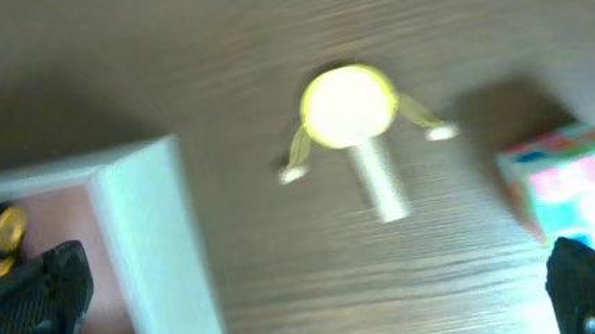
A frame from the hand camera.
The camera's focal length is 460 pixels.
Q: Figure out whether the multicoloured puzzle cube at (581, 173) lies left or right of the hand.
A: For alignment with the multicoloured puzzle cube at (581, 173), the direction of travel is right.
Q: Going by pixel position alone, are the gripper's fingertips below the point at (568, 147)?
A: Yes.
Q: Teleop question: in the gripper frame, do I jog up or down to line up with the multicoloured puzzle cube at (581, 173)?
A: For pointing at the multicoloured puzzle cube at (581, 173), the required vertical shift in gripper coordinates is down.
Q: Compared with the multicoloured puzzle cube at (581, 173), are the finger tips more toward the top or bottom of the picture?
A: The finger tips are closer to the bottom edge than the multicoloured puzzle cube at (581, 173).
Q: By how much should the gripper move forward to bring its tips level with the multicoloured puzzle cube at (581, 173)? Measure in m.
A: The approach-axis offset between the TCP and the multicoloured puzzle cube at (581, 173) is 0.129 m.
